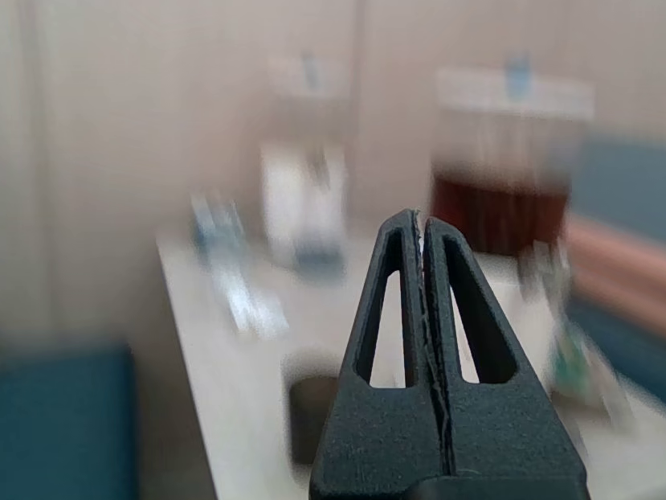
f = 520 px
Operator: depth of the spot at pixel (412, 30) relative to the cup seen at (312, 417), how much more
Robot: 97 cm
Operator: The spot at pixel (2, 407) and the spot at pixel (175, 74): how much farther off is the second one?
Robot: 18 cm
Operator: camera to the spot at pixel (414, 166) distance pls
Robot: 169 cm
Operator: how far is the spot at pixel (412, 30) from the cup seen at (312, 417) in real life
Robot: 130 cm
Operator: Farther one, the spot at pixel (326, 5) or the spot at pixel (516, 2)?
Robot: The spot at pixel (516, 2)
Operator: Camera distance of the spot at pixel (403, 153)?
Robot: 165 cm
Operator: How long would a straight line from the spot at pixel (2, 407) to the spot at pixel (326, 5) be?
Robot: 125 cm
